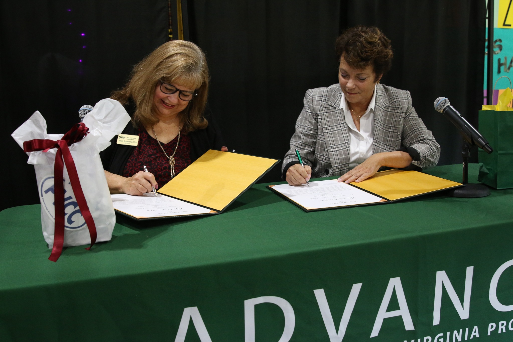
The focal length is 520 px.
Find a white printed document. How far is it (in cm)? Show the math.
Position in the image: (326, 195)
Endpoints: (269, 185), (387, 201)
Span in the image = sqrt((387 - 269)^2 + (201 - 185)^2) = 119 px
Physical span ≈ 28.9 cm
Depth = focal length * physical span / span in the image = 520 * 28.9 / 119 = 126.3 cm
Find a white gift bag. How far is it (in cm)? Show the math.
Position in the image: (86, 172)
Endpoints: (55, 260), (99, 101)
Span in the image = sqrt((99 - 55)^2 + (260 - 101)^2) = 165 px
Physical span ≈ 30.1 cm
Depth = focal length * physical span / span in the image = 520 * 30.1 / 165 = 94.9 cm
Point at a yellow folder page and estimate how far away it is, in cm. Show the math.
Position in the image: (217, 178)
Endpoints: (158, 192), (276, 161)
Span in the image = sqrt((276 - 158)^2 + (192 - 161)^2) = 122 px
Physical span ≈ 29.8 cm
Depth = focal length * physical span / span in the image = 520 * 29.8 / 122 = 127.0 cm
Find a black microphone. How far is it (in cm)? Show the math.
Position in the image: (462, 124)
Endpoints: (435, 99), (490, 152)
Span in the image = sqrt((490 - 435)^2 + (152 - 99)^2) = 76 px
Physical span ≈ 18.3 cm
Depth = focal length * physical span / span in the image = 520 * 18.3 / 76 = 125.2 cm
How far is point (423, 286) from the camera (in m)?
1.006
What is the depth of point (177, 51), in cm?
144.7
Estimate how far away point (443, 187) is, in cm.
125.5
